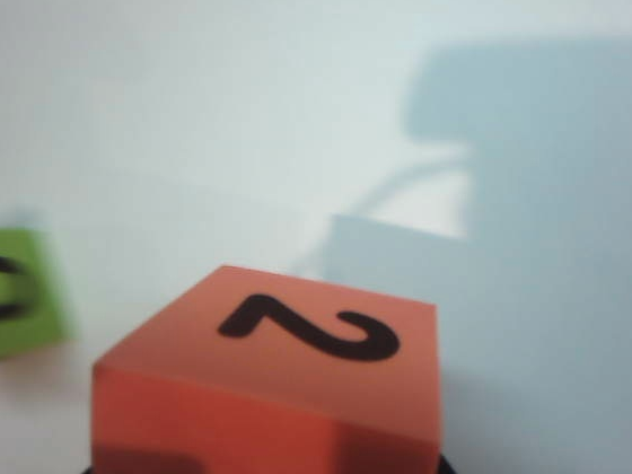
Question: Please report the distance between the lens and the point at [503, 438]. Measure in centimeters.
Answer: ~17.2 cm

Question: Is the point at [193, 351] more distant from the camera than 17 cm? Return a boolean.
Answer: false

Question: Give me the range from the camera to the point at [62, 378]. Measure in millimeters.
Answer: ~246 mm

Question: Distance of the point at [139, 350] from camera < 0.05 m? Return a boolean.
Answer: false

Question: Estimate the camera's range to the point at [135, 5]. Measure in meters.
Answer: ~0.207 m

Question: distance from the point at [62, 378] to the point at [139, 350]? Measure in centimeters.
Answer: ~20.2 cm

